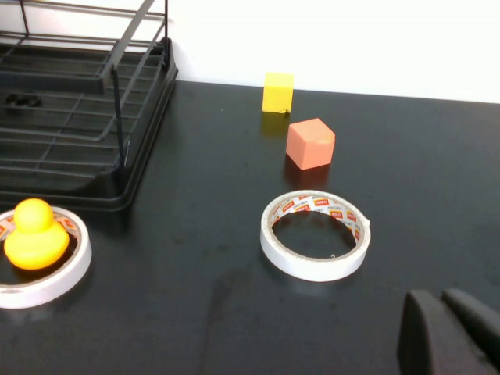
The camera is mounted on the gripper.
In this image, the depth of the rack at x=82, y=107 is roughly 546 mm.
The width of the tape roll at x=308, y=269 is 90 mm.
The distance of the tape roll at x=308, y=269 from the rack at x=82, y=107 is about 333 mm.
